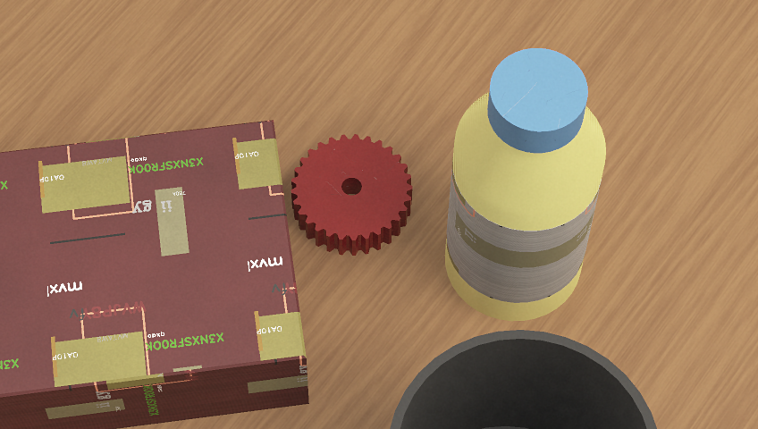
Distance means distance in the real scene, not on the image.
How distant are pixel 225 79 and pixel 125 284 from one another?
0.116 m

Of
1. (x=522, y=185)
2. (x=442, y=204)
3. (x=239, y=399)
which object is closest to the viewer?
(x=522, y=185)

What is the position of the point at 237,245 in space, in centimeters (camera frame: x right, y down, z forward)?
(-4.7, 1.0, 65.6)

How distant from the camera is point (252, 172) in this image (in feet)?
2.197

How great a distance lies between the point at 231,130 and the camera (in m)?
0.678

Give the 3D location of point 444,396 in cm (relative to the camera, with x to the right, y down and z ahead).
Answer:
(2.1, 5.8, 62.3)

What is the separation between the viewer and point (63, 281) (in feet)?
2.131

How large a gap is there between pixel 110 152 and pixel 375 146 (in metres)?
0.097

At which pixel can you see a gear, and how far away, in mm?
(344, 211), 695 mm

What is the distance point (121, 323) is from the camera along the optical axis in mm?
642

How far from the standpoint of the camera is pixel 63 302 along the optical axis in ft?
2.119

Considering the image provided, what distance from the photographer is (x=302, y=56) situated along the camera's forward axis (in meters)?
0.739

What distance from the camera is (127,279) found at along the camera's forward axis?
2.133ft

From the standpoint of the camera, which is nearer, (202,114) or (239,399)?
(239,399)

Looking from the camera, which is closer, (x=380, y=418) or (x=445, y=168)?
(x=380, y=418)

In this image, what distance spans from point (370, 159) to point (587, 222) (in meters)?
0.095

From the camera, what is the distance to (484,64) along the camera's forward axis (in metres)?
0.738

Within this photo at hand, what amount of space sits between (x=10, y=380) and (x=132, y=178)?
0.083 metres
